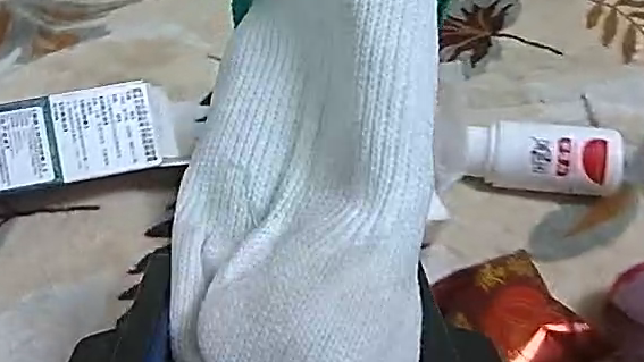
Picture this frame reflected across its horizontal center line. On which side of the white glove, left or right, does the white bottle @ column 552, row 159 land?
Right.

Which statement about distance from the camera is false: the white bottle @ column 552, row 159 is nearer or the white glove is nearer?
The white bottle is nearer.

Which would a tape measure from the camera show a smaller reading for, the white bottle @ column 552, row 159 or the white glove?
The white glove.

If the arm adds an item to the right end of the row formed by the white glove and the white bottle @ column 552, row 159, which one does it go next to, the white glove or the white bottle @ column 552, row 159?
The white bottle.

